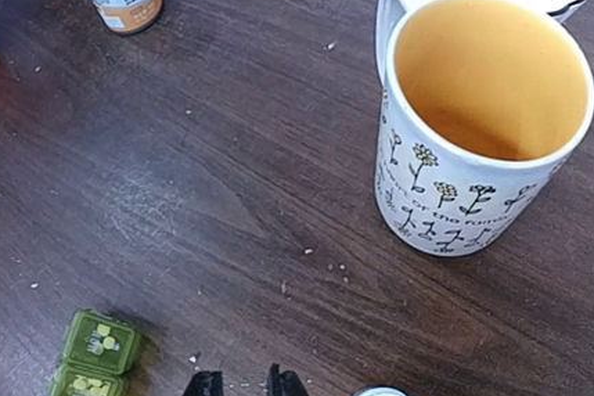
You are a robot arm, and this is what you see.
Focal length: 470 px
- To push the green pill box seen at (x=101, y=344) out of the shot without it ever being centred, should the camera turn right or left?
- Right
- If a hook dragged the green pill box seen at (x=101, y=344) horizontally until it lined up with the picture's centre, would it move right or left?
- Right
